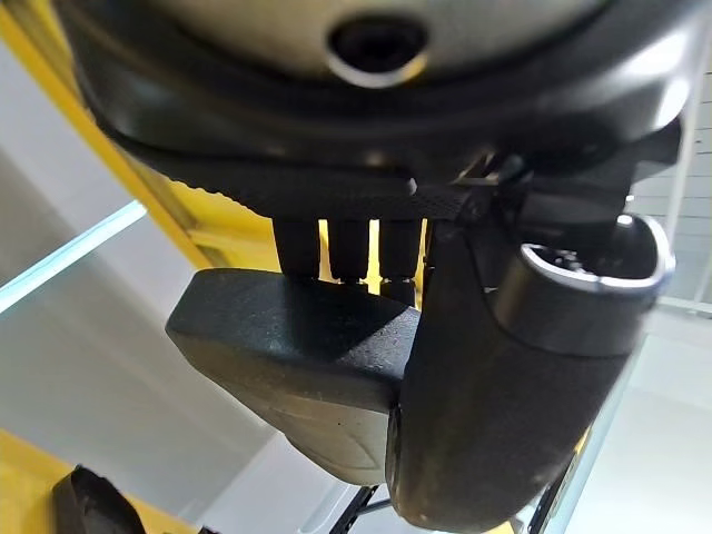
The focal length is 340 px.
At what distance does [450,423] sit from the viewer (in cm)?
8.3

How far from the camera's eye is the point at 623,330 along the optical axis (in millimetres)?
61

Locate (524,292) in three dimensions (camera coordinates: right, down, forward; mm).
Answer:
(27, 2, 60)

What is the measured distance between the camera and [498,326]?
0.07 meters

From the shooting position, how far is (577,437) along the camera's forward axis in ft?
0.26

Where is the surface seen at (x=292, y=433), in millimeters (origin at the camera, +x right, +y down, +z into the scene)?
(-34, 67, 149)

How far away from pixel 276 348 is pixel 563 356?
8.5cm

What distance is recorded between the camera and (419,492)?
4.09 inches

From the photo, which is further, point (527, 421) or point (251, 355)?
point (251, 355)

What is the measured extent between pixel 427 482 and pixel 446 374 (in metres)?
0.04

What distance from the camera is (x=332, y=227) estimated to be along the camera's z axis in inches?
5.55

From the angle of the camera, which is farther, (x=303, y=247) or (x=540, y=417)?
(x=303, y=247)

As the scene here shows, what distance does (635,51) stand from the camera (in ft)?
0.15

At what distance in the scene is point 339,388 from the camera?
4.25 inches

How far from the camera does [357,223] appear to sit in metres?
0.14

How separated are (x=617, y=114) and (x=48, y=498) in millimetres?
713

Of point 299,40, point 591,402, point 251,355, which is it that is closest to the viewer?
point 299,40

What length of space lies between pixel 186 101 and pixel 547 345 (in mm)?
74

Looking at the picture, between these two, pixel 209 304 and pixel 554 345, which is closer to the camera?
pixel 554 345

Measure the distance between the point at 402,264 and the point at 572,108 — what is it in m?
0.10

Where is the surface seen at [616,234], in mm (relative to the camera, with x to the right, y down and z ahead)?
(45, -8, 62)

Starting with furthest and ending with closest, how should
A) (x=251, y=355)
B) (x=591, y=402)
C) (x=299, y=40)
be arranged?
(x=251, y=355), (x=591, y=402), (x=299, y=40)

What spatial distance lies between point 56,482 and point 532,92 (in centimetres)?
75.0
